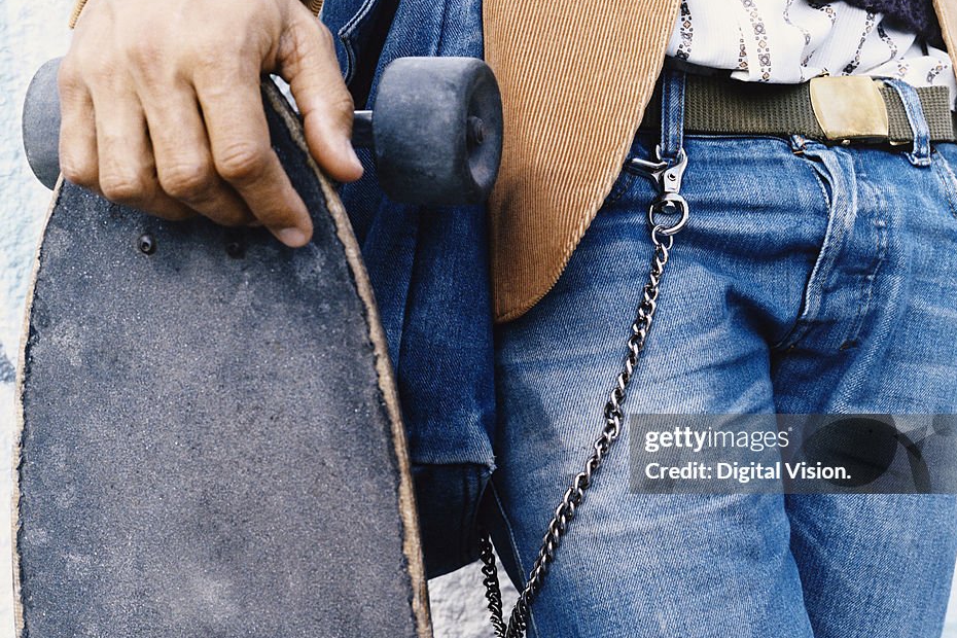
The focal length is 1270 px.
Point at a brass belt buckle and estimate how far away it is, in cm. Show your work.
Position in the image: (849, 108)
Edges: (808, 82), (888, 133)
Apparent size = √((888 − 808)² + (133 − 82)²) = 95 px
True size ≈ 6.0 cm
Depth = focal length × true size / apparent size = 1270 × 6.0 / 95 = 80.2 cm
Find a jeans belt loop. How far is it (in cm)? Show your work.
Position in the image: (672, 113)
Edges: (670, 160), (673, 69)
Apparent size = √((673 − 670)² + (160 − 69)²) = 91 px
True size ≈ 5.4 cm
Depth = focal length × true size / apparent size = 1270 × 5.4 / 91 = 75.4 cm
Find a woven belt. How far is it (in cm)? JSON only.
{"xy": [809, 109], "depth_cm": 79.9}
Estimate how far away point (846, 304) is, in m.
0.79
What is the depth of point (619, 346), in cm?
74.5
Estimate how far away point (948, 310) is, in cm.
84.5
